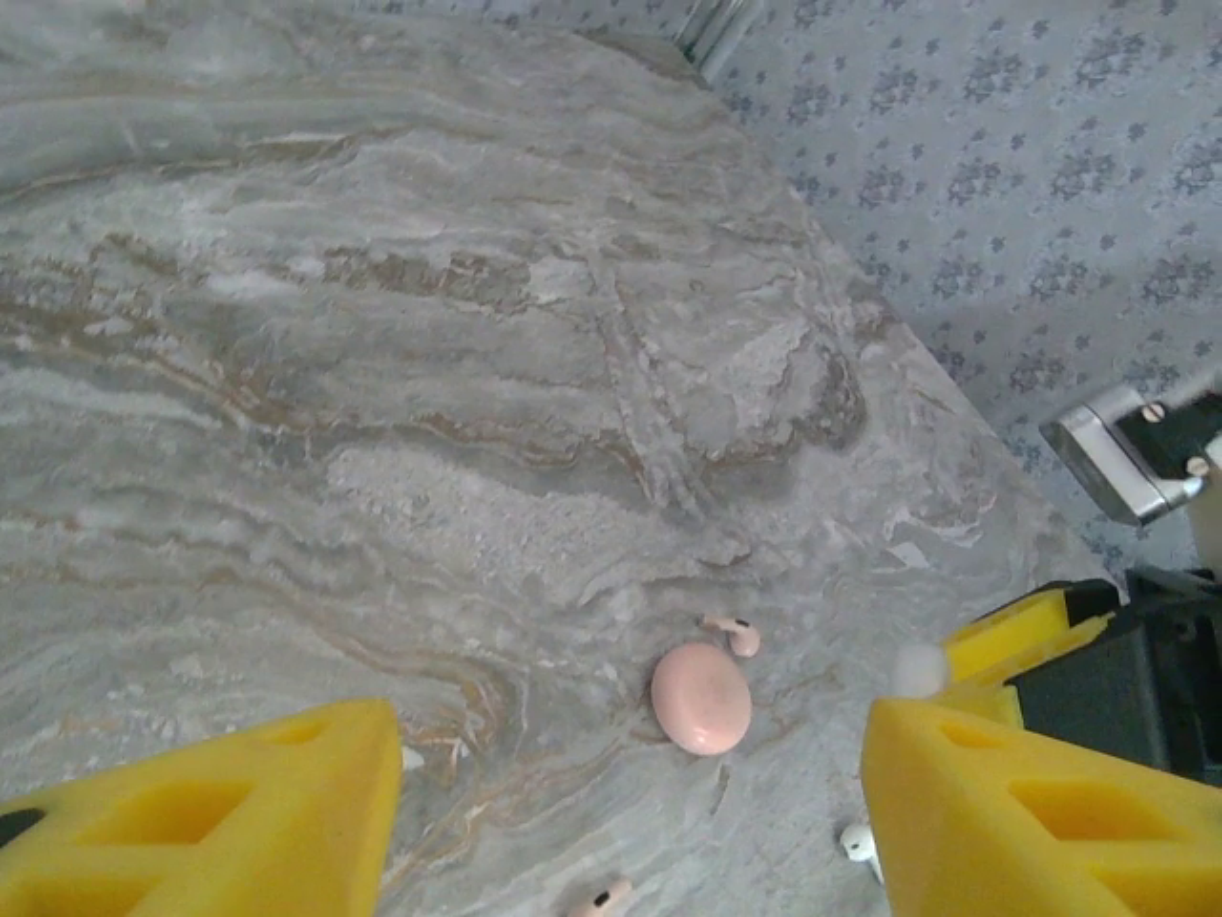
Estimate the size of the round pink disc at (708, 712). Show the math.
Real size ≈ 4.8 cm
Endpoints: (676, 648), (726, 749)
Size in pixels = √((726 - 676)² + (749 - 648)²) = 113 px
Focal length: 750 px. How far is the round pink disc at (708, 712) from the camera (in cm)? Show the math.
Depth = focal length × real size / size in pixels = 750 × 4.8 / 113 = 31.9 cm
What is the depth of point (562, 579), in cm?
34.8
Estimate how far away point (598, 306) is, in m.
0.46
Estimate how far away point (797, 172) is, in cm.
78.4
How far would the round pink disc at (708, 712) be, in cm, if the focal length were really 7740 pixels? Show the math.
Depth = focal length × real size / size in pixels = 7740 × 4.8 / 113 = 328.8 cm
